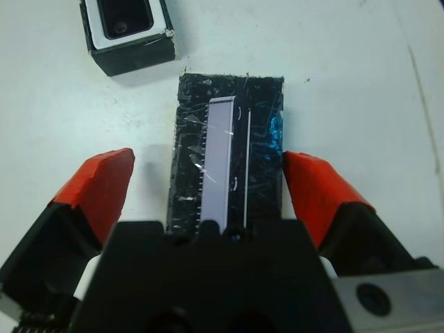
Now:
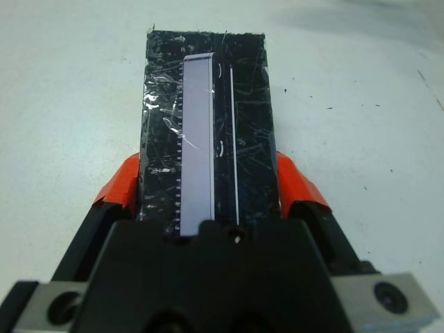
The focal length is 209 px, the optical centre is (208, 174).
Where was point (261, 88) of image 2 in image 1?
moved
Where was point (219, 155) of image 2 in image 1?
moved
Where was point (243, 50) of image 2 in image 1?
moved
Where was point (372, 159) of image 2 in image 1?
out of view
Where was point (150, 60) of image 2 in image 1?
moved
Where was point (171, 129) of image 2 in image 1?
moved
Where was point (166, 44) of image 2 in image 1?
moved
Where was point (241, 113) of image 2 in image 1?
moved
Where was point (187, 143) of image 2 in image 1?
moved
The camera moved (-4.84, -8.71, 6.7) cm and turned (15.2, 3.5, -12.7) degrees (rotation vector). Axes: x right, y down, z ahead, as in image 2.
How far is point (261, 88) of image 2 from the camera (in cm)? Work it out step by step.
Match in image 1: it moved, so can't triangulate
Depth ≈ 11.0 cm
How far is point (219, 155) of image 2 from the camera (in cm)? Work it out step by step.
Match in image 1: it moved, so can't triangulate
Depth ≈ 10.0 cm
